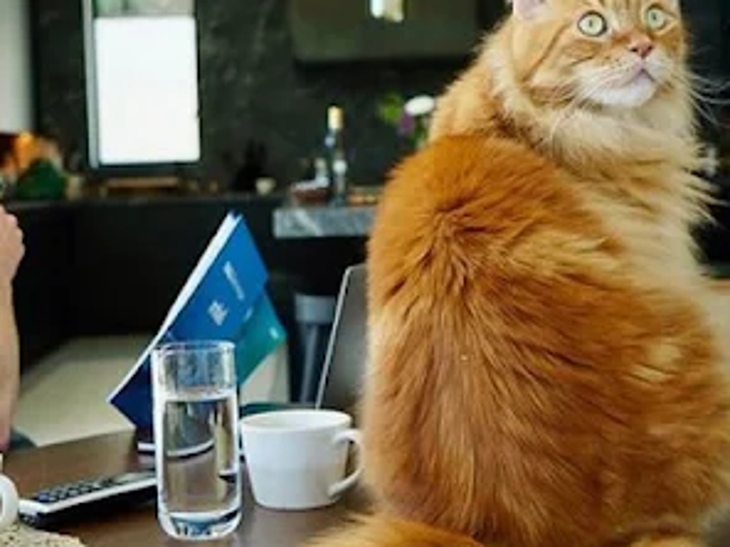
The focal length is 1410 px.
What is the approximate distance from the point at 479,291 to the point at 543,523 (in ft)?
0.47

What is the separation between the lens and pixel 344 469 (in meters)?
1.20

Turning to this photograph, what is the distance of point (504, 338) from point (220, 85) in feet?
24.1

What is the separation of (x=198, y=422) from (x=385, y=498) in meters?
0.22

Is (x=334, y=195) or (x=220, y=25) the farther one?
(x=220, y=25)

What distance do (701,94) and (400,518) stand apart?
391 millimetres

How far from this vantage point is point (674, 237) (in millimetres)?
960

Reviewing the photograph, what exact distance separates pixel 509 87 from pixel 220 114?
720cm

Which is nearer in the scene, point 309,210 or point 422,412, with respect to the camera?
point 422,412

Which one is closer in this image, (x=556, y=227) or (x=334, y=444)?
(x=556, y=227)

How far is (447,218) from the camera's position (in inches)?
34.9

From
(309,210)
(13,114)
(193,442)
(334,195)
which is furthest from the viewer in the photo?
(13,114)

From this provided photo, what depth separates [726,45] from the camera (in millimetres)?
7187

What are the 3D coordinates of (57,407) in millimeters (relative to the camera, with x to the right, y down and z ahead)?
(-1240, 543, 5599)

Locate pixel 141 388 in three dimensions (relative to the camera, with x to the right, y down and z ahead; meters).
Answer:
(-0.23, 0.12, 1.41)

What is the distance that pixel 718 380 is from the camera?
0.89m

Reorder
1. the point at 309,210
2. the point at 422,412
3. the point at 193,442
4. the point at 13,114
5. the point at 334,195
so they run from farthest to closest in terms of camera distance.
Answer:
the point at 13,114, the point at 334,195, the point at 309,210, the point at 193,442, the point at 422,412

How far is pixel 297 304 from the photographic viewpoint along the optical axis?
3.74m

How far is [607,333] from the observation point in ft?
2.79

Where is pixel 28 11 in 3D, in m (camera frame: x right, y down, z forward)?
(-1.89, -1.48, 7.80)

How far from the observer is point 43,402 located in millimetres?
5729

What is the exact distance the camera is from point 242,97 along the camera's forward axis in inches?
316

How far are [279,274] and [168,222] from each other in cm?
313
